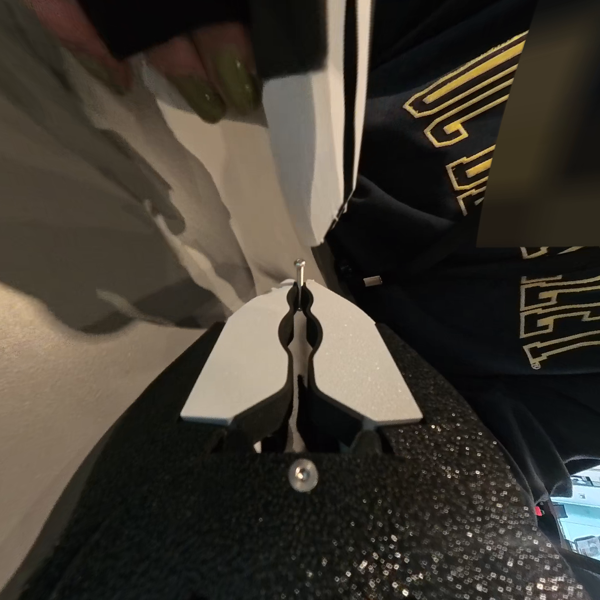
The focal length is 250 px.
> At what distance from the camera does the spot at (232, 160) appear?
about 16.6cm
> Depth to the spot at (93, 309), please.
about 8.5cm
> what depth is the spot at (285, 129) at
about 6.5cm
> Let me know the depth of the spot at (438, 68).
about 18.5cm
> In this picture, how far from the camera is the spot at (358, 196)?
about 20.1cm
> the depth at the spot at (582, 449)?
about 20.2cm
